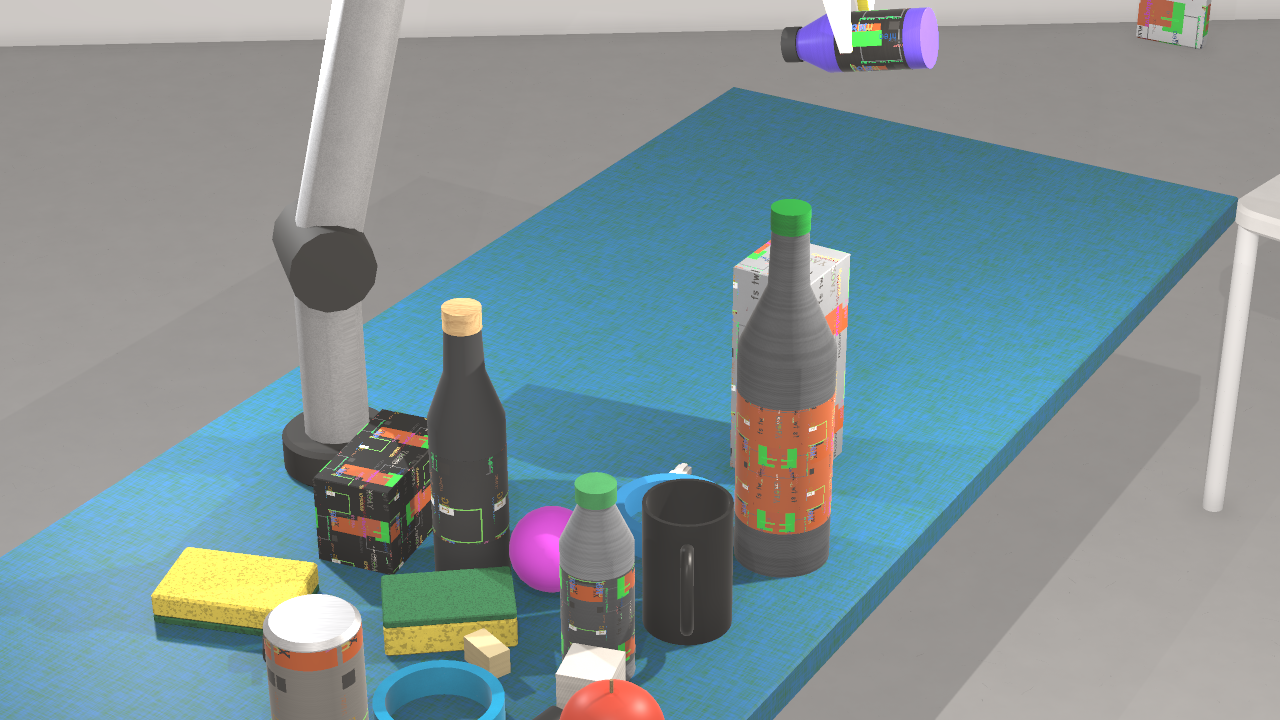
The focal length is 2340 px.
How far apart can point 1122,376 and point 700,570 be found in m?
2.007

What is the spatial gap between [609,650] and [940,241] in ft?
2.740

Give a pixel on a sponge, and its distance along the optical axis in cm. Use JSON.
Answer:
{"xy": [229, 589], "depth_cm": 177.5}

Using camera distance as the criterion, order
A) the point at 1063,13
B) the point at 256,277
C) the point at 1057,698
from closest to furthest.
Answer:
the point at 1057,698 → the point at 256,277 → the point at 1063,13

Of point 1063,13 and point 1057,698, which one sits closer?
point 1057,698

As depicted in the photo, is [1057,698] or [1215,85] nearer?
[1057,698]

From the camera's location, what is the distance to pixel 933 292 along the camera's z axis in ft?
7.451

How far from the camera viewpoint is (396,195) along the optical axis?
4.210m

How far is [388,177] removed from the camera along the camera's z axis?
428.1cm

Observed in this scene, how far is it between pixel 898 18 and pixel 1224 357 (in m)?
1.378

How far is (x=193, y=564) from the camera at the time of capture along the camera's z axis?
1806mm

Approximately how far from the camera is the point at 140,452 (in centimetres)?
340.8

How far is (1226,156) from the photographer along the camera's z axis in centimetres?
434.9

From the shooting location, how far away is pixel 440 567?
1.825 m

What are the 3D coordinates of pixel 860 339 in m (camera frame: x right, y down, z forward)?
(0.206, -0.019, 2.185)

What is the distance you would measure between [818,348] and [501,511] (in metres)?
0.276

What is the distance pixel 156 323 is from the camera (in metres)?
3.770

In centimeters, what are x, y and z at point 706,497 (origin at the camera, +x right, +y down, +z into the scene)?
(5.0, 10.4, 176.3)
